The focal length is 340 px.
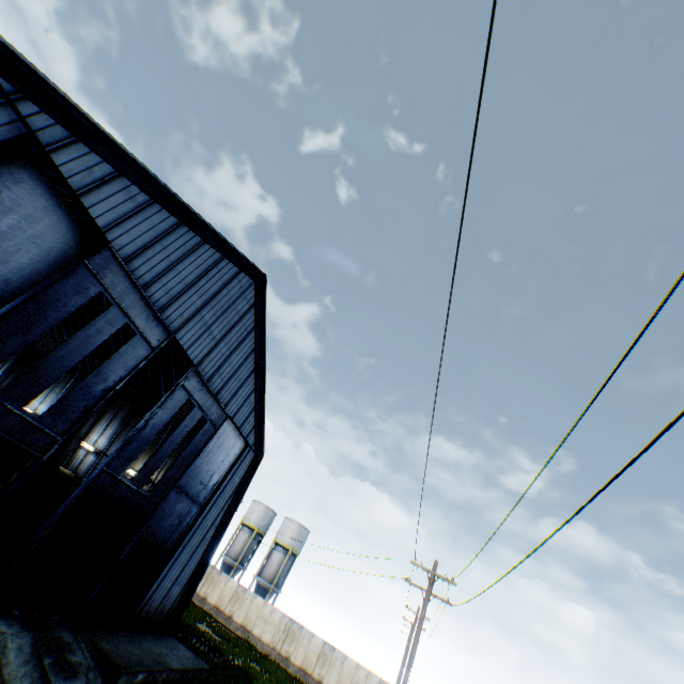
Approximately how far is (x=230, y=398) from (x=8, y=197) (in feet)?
43.2

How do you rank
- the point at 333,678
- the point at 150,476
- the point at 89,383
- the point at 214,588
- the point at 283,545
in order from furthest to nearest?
the point at 283,545, the point at 214,588, the point at 333,678, the point at 150,476, the point at 89,383

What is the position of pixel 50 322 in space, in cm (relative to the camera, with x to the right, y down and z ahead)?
(-929, -63, 1091)

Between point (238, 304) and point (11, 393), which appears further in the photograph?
point (238, 304)

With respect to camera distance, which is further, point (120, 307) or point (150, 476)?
point (150, 476)

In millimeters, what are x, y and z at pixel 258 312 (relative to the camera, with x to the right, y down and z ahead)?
(-5044, -1767, 20562)

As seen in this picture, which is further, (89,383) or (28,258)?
(89,383)

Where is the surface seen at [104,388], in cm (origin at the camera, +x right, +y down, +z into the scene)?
(-906, 177, 1303)

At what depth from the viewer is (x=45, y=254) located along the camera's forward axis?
35.7ft

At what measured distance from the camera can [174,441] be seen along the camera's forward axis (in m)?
16.9

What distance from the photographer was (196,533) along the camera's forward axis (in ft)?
67.4

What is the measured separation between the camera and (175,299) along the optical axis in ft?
49.5

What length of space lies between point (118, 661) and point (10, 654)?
4420 millimetres

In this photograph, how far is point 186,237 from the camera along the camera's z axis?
14.8m

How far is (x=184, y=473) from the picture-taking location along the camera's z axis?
1805cm

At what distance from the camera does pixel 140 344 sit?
13.9 metres

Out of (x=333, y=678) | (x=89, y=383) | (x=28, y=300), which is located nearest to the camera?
(x=28, y=300)

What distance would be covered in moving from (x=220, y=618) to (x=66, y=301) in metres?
39.8

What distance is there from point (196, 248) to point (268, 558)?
4465cm

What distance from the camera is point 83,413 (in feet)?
41.3

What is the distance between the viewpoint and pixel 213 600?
3753 centimetres

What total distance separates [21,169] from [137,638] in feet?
68.0

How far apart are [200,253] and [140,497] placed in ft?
38.1
